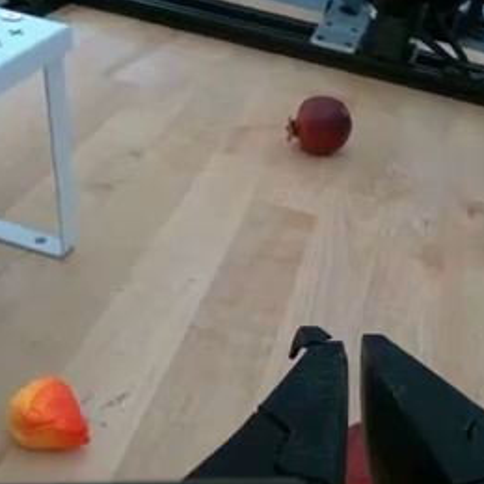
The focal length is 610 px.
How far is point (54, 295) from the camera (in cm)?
33.5
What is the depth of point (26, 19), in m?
0.283
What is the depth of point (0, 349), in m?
0.301
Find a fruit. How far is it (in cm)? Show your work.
Location: (319, 125)
Edge pixels: (303, 150), (339, 101)
Span in the image = sqrt((339 - 303)^2 + (150 - 101)^2) = 61 px
Physical span ≈ 5.0 cm
Depth = focal length * physical span / span in the image = 610 * 5.0 / 61 = 50.0 cm
